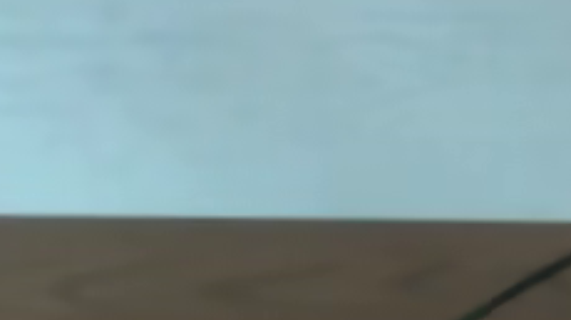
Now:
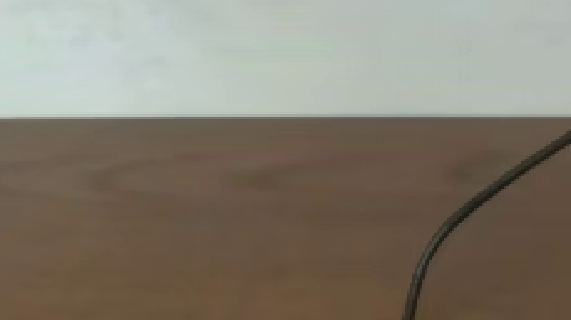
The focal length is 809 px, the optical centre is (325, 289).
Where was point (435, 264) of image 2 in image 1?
out of view
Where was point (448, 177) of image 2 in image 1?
[405, 288]
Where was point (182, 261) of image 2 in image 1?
out of view
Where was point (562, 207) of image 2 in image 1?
out of view
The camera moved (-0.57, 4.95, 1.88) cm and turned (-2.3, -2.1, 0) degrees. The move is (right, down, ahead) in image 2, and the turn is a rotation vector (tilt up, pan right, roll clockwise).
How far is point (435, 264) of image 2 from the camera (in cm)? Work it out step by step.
Match in image 1: out of view, so can't triangulate
Depth ~ 43.5 cm
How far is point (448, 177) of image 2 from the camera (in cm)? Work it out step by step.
Match in image 1: (405, 288)
Lens distortion: small
Corrected for the turn = (405, 288) rotated by (2.3, 2.1, 0) degrees = (435, 255)
Disparity in y = 255 - 177 = 78 px
Pixels from centre = 255 - 289 = -34 px
Depth = (focal length * move down - pixels from centre * move ahead) / disparity = (809 * 4.95 - (-34) * 1.88) / 78 = (4004.55 - (-63.92)) / 78 = 4068.47 / 78 = 52.2 cm
